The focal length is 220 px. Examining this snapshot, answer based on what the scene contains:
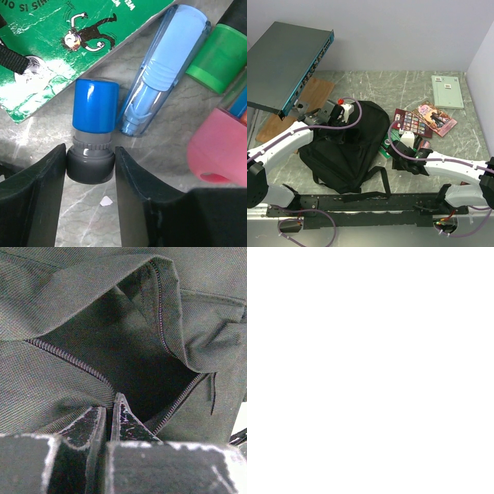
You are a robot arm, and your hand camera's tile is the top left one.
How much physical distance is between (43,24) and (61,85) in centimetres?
3.5

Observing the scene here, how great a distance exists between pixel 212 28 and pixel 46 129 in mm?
130

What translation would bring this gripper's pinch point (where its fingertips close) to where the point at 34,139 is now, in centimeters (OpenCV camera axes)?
(-4.6, -0.6, 1.7)

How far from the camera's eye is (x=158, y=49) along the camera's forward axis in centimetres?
13.5

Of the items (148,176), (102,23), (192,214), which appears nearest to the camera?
(192,214)

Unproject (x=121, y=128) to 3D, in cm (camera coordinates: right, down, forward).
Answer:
(-0.2, 0.3, 15.2)

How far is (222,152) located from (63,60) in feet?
0.337

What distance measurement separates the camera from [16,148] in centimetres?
16.7

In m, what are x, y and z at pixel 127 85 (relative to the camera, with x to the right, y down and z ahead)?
(0.002, -0.026, 0.154)

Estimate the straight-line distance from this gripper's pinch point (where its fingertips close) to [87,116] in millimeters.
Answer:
27

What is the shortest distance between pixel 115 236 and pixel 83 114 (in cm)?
11.8

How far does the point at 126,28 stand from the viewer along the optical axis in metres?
0.122

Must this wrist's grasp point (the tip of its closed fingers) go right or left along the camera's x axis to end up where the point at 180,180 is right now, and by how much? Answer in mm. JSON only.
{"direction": "right", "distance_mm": 65}

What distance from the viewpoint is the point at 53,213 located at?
0.103m

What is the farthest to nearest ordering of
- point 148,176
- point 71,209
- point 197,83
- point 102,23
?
point 71,209, point 197,83, point 102,23, point 148,176

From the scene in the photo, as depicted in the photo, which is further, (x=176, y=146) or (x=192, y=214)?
(x=176, y=146)

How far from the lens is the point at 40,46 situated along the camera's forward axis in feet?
0.409

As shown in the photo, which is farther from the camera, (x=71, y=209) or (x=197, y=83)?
(x=71, y=209)

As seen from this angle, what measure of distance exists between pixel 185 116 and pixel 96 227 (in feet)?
0.381

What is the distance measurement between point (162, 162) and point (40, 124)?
0.095m

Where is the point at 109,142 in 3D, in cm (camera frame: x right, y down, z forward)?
(-0.9, 1.2, 14.3)

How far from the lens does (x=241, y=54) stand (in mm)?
133

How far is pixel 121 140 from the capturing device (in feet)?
0.542

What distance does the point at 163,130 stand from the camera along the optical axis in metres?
0.163

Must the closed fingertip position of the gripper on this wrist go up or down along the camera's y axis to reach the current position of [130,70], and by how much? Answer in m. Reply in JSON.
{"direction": "up", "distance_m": 0.054}

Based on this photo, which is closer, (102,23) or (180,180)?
(102,23)

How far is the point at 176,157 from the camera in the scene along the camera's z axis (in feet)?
0.553
